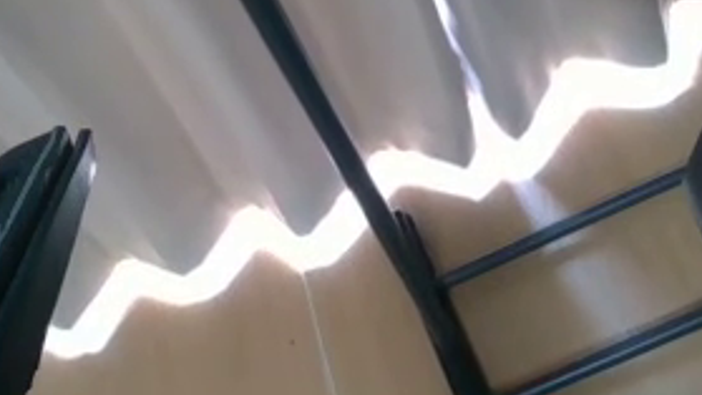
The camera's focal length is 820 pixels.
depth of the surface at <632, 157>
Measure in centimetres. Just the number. 96
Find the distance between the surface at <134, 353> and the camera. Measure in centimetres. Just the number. 106
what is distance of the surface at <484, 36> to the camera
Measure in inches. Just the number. 35
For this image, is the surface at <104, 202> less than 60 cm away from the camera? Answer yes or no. no
